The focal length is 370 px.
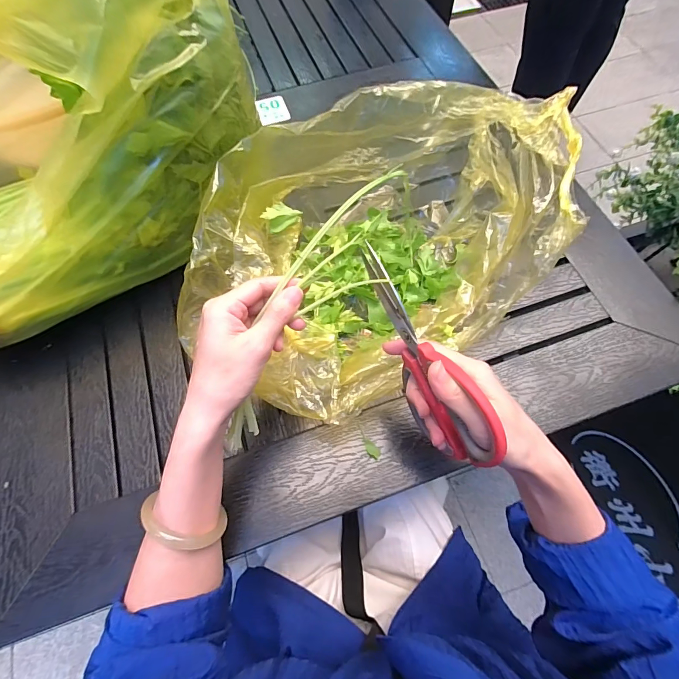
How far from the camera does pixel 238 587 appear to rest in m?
0.583

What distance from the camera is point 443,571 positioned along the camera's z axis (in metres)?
0.507

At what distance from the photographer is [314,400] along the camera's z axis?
33.9 centimetres

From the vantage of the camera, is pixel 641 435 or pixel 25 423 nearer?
pixel 25 423

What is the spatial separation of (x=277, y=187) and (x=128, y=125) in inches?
5.47

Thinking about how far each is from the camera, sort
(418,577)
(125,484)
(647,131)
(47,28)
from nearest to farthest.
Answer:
(47,28), (125,484), (418,577), (647,131)

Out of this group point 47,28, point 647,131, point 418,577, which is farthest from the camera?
point 647,131

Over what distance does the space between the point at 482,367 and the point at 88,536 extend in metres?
0.394

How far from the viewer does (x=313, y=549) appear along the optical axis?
55.7 cm

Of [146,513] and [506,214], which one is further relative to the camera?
[506,214]

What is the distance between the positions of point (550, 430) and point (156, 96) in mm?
484

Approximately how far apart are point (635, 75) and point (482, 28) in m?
0.751

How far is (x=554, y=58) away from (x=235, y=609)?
1628mm

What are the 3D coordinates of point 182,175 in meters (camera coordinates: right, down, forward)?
(-0.157, -0.164, 0.373)

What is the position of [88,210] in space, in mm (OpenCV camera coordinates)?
(-230, -118, 340)

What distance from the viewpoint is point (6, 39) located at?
28.4 centimetres

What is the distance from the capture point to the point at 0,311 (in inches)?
13.93

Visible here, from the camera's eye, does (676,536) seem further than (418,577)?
Yes

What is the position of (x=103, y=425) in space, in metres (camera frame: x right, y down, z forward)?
(-0.252, 0.092, 0.397)

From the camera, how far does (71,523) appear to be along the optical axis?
0.363m

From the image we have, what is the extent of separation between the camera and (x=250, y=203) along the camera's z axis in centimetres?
38.1

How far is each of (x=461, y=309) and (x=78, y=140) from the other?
14.79 inches

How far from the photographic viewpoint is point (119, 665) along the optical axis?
0.267m
